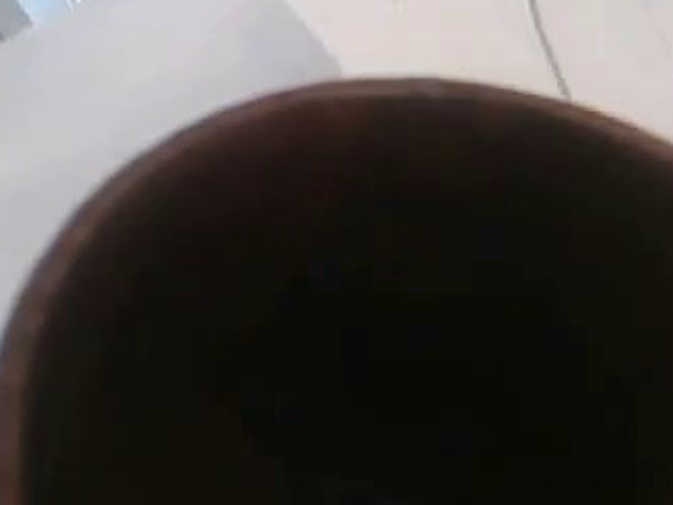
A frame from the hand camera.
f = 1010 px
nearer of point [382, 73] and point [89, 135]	point [382, 73]
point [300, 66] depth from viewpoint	66.0 cm
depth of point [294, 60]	66.2 cm
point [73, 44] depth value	66.8 cm
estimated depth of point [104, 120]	64.7 cm
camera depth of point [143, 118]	64.7 cm
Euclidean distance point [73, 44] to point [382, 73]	22.9 cm
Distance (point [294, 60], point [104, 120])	12.7 cm
